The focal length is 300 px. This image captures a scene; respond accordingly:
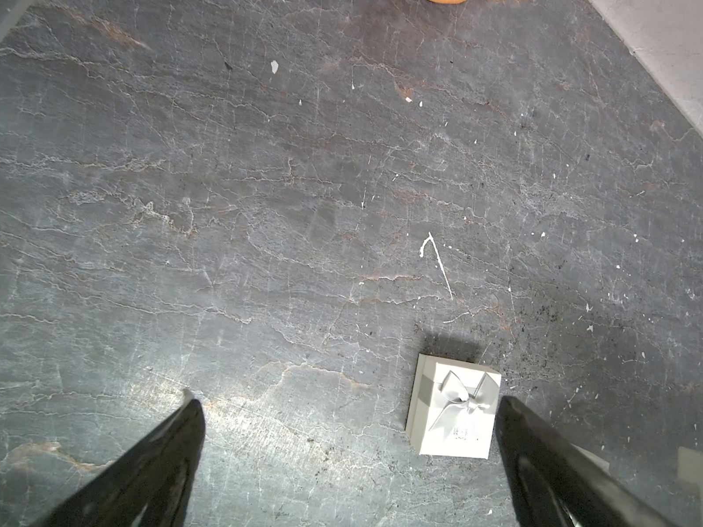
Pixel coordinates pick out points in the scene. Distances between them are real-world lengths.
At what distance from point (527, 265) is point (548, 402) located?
153mm

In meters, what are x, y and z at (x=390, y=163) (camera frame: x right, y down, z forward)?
(0.038, -0.092, 0.285)

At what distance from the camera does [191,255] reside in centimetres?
23.1

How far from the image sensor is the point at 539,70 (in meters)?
0.35

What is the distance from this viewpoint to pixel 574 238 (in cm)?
36.5

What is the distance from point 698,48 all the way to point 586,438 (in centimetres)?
51.6

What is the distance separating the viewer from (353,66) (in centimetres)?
27.2

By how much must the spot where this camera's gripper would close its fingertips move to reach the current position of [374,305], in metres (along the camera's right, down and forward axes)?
(0.022, -0.010, 0.184)

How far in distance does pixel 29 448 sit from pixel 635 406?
632 mm

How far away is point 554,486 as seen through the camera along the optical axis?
71 millimetres

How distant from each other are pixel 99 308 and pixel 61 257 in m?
0.04

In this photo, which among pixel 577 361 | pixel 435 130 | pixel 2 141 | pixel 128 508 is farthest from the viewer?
pixel 577 361

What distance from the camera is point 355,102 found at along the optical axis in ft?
0.90

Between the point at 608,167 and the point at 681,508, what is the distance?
0.46 meters

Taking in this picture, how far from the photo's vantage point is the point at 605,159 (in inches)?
15.07

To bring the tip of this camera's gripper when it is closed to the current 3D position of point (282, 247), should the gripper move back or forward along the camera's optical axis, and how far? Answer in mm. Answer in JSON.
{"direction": "forward", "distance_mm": 156}

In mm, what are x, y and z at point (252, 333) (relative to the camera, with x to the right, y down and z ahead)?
(-82, 54, 246)

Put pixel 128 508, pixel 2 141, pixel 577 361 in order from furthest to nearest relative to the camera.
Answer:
1. pixel 577 361
2. pixel 2 141
3. pixel 128 508

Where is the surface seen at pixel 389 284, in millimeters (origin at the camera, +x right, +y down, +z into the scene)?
(37, 18, 285)

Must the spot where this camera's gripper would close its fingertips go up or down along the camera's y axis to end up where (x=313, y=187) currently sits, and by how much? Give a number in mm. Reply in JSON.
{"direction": "up", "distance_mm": 111}

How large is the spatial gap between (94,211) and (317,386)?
214 mm

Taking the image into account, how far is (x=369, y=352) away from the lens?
0.917 feet

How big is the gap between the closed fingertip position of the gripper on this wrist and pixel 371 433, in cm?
21.0

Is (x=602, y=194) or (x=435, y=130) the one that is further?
(x=602, y=194)

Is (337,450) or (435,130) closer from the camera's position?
(337,450)

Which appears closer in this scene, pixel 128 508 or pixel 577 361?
pixel 128 508

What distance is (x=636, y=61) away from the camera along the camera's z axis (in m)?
0.40
